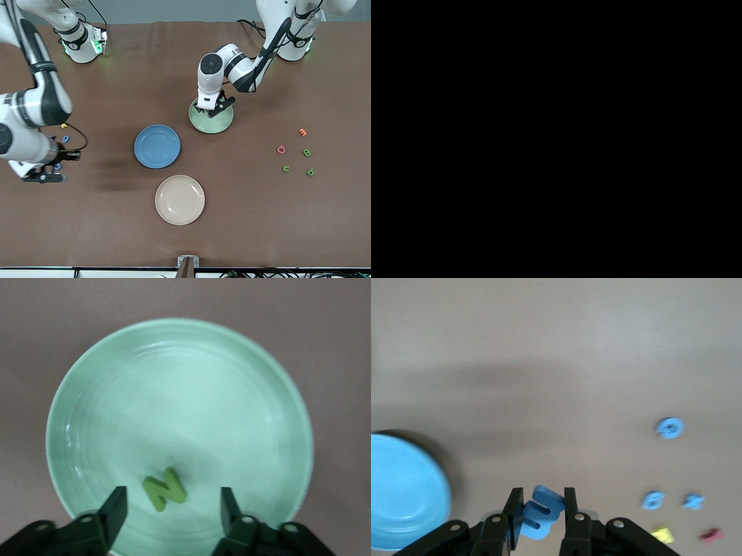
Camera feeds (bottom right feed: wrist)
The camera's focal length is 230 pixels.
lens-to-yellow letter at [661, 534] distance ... 38.0 cm
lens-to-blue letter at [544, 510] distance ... 14.8 cm
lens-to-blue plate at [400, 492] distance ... 35.2 cm
